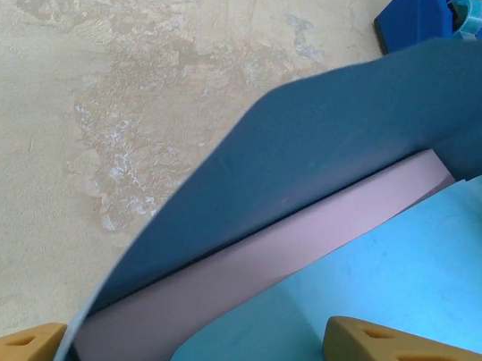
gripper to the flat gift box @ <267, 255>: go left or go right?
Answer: Right
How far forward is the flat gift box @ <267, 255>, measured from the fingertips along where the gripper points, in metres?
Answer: 0.017 m
